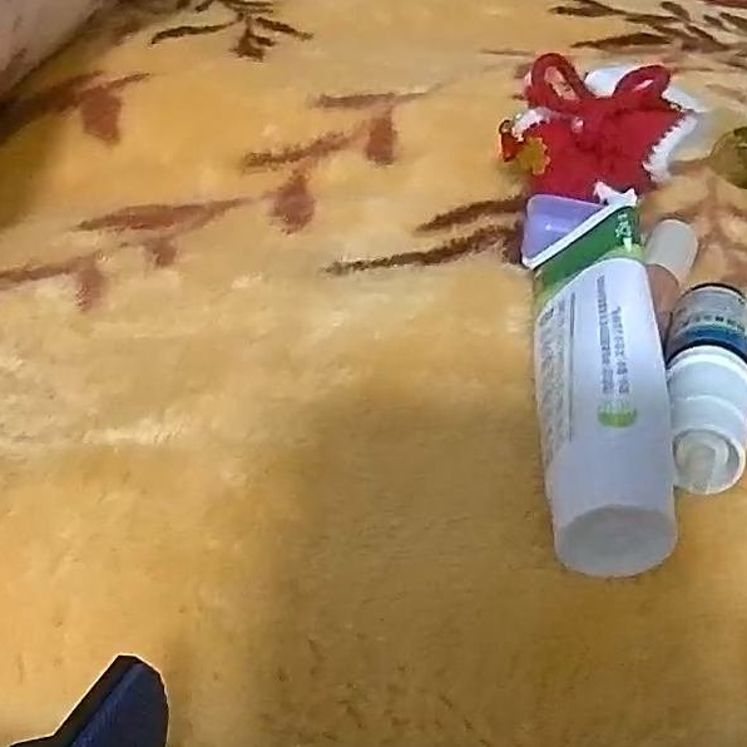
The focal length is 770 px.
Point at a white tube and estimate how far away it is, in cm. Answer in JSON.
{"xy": [600, 405], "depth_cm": 14.7}
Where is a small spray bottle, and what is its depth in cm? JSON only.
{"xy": [710, 380], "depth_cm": 16.2}
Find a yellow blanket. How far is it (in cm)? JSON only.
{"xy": [250, 443], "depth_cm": 15.4}
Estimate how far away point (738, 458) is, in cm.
15.4
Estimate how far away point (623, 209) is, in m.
0.198
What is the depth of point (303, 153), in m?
0.291
